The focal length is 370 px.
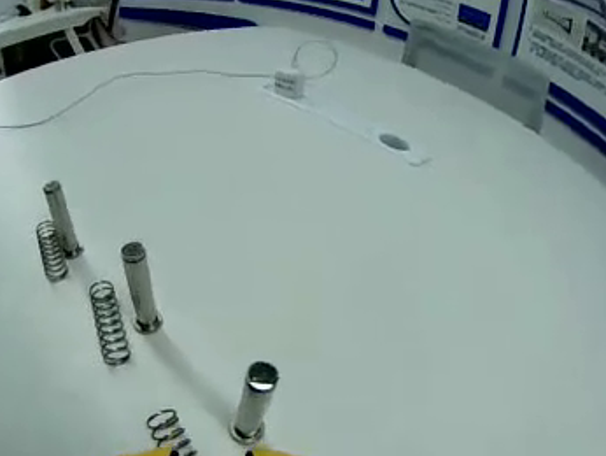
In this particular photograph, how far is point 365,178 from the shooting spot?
0.364 meters

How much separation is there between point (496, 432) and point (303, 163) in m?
0.283

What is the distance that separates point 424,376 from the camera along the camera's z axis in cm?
20.1

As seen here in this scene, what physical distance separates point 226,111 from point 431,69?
0.733 meters

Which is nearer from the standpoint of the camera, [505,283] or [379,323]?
[379,323]

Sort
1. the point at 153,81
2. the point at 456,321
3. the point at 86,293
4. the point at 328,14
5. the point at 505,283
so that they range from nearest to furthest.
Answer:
the point at 86,293, the point at 456,321, the point at 505,283, the point at 153,81, the point at 328,14

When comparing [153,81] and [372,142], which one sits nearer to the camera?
[372,142]

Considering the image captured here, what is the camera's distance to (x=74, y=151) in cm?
32.3

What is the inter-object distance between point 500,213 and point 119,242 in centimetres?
38.5

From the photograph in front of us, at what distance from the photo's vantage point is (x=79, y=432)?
0.432 feet

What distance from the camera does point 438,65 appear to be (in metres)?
0.914

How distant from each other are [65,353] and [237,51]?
0.716m

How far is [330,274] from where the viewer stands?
250 mm

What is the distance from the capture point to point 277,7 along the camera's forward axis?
237.9 centimetres

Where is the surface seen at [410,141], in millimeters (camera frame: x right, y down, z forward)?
(147, -116, 473)

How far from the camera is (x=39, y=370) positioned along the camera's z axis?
149 mm

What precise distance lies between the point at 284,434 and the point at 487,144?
57.3cm

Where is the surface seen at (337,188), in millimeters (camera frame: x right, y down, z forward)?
(32, -36, 338)

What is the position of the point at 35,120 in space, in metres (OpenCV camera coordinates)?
(-0.336, -0.157, 0.378)

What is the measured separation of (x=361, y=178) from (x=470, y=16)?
1899 millimetres

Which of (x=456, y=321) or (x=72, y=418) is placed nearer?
(x=72, y=418)

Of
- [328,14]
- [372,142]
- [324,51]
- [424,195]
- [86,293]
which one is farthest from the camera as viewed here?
[328,14]

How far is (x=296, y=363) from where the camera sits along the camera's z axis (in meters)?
0.191
